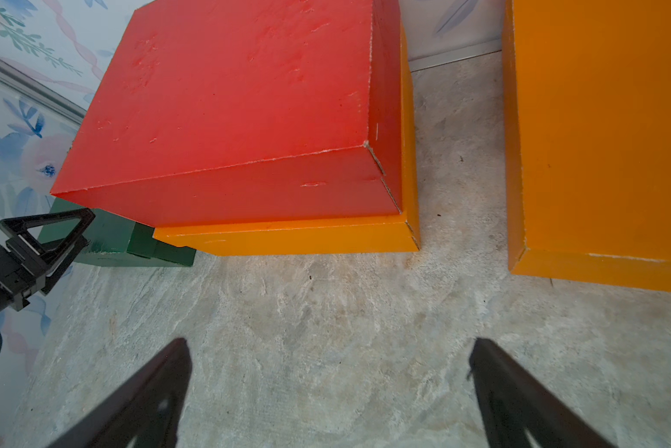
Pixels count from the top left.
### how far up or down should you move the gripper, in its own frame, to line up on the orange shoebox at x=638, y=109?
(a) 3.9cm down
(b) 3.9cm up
(b)

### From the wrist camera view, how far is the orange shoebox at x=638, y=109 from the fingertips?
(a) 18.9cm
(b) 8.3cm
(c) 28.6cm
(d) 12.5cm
(c)

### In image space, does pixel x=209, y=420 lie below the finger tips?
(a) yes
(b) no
(a)

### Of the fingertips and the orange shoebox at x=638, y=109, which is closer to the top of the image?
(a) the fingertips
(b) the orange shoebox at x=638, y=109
(b)

